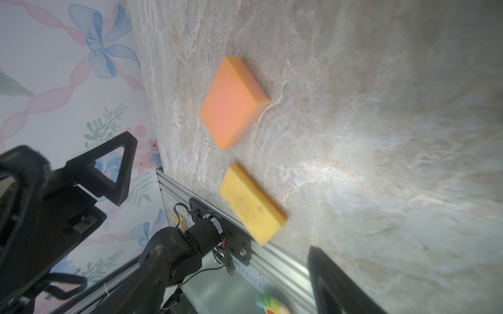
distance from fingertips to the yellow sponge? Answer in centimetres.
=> Approx. 17.3 centimetres.
